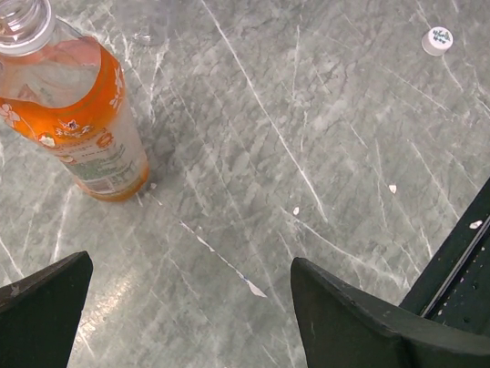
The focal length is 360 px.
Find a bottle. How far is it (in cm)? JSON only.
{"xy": [54, 84], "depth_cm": 16.1}
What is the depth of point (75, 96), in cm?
16.9
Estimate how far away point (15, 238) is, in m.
0.329
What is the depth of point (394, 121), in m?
0.381
